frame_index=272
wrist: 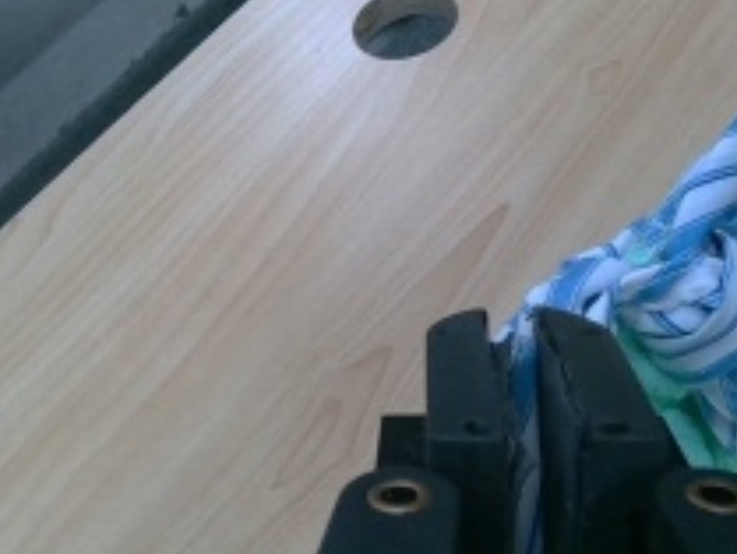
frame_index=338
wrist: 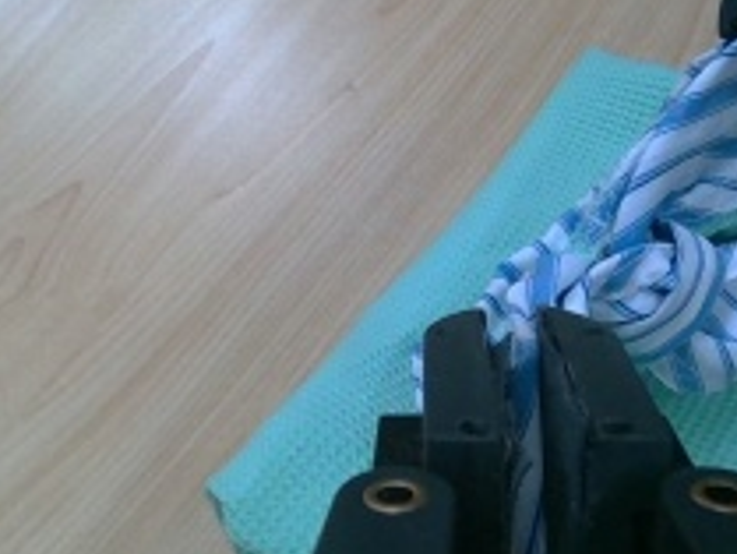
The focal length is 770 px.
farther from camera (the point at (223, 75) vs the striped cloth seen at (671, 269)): the point at (223, 75)
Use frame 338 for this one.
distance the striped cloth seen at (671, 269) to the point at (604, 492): 38mm
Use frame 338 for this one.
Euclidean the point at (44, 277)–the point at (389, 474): 199mm
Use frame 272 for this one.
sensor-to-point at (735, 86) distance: 288mm
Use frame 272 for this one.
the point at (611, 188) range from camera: 279mm
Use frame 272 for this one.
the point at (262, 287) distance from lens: 297mm
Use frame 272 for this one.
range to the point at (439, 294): 274mm
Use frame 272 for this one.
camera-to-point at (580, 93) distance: 306mm
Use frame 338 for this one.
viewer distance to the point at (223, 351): 213mm
